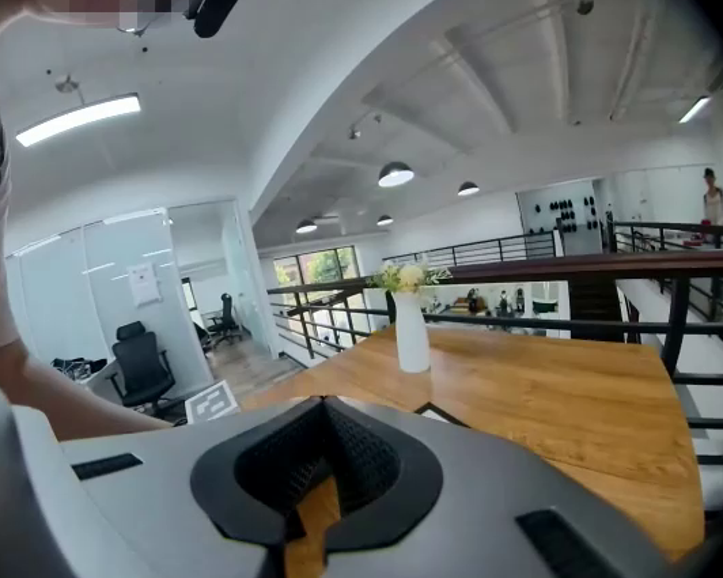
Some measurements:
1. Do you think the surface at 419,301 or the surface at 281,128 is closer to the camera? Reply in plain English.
The surface at 419,301, it seems.
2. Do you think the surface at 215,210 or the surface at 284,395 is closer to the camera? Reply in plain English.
The surface at 284,395, it seems.
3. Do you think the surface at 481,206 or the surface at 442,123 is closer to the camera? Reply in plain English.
The surface at 442,123, it seems.
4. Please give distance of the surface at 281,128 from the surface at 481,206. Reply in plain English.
I get 6.26 m.
